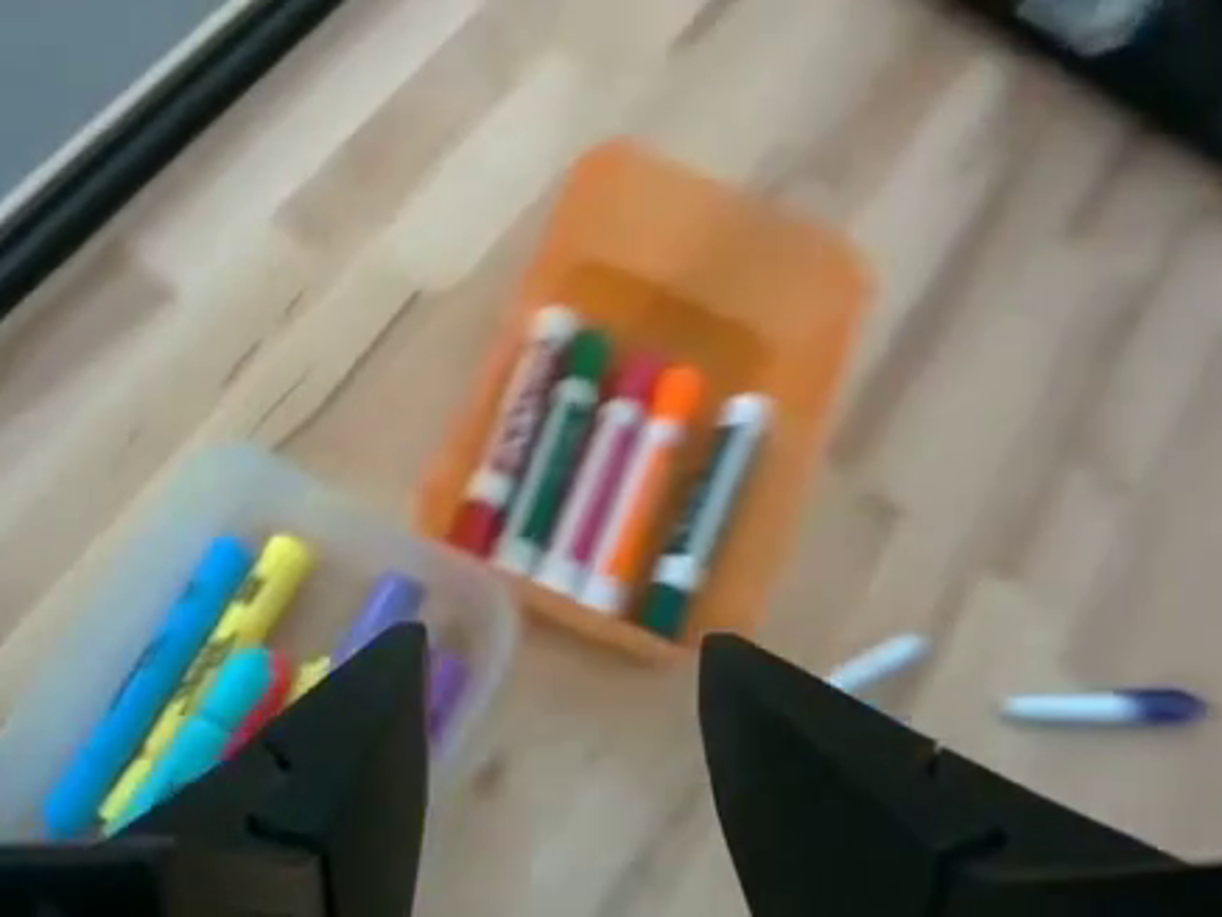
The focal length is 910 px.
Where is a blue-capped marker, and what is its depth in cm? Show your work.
Pixel: (1131, 708)
Edges: (1002, 711), (1206, 704)
Apparent size = sqrt((1206 - 1002)^2 + (711 - 704)^2) = 204 px
True size: about 8.9 cm
Depth = focal length * true size / apparent size = 910 * 8.9 / 204 = 39.7 cm
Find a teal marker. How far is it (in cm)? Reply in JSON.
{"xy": [552, 465], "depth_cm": 37.2}
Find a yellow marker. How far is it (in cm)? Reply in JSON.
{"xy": [283, 560], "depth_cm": 34.7}
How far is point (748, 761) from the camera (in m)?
0.090
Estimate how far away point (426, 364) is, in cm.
39.8
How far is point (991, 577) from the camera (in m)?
0.396
